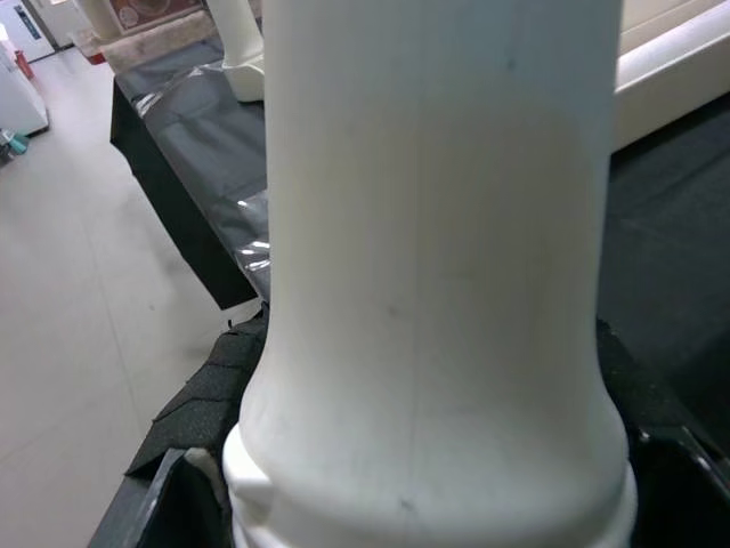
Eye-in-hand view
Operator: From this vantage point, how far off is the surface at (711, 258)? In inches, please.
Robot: I'd estimate 6.9 in.
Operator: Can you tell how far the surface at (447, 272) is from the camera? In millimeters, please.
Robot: It's 57 mm away.
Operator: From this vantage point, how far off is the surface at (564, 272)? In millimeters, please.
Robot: That's 60 mm.
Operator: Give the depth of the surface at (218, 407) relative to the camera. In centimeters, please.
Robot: Maybe 6.8 cm.
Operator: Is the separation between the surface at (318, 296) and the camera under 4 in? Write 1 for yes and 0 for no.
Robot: 1
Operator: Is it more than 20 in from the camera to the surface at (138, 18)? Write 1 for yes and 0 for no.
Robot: 1
